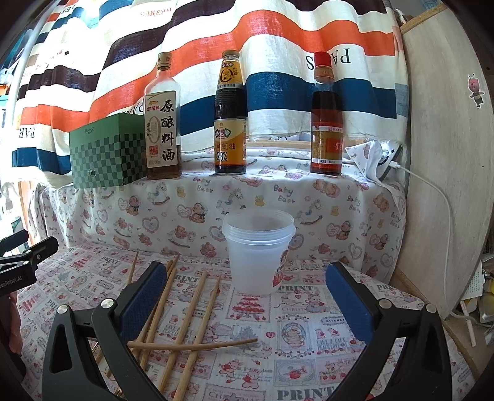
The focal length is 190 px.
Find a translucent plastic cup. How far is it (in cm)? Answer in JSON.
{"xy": [258, 251], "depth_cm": 21.8}
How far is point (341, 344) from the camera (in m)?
0.151
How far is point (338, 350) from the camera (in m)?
0.143
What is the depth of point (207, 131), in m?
0.354
